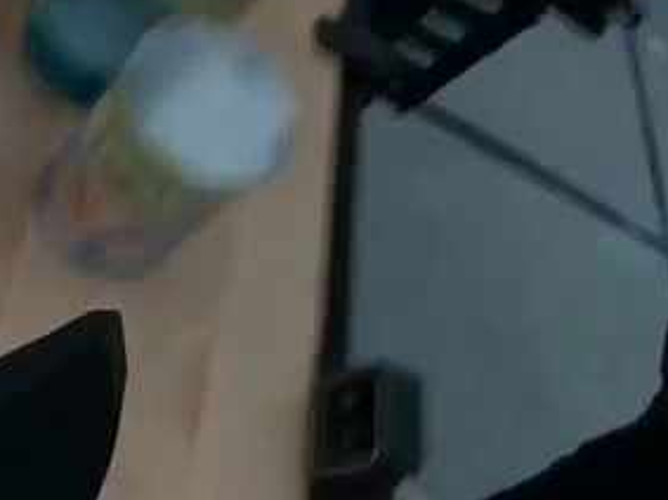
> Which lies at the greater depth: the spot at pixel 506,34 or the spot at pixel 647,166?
spot at pixel 647,166
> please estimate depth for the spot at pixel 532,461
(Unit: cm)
162
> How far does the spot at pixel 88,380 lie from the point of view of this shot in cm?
9
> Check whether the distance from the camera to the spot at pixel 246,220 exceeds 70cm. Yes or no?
no
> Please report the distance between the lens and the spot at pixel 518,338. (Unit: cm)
174
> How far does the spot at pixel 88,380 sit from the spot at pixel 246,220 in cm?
30
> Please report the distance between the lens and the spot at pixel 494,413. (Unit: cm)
160
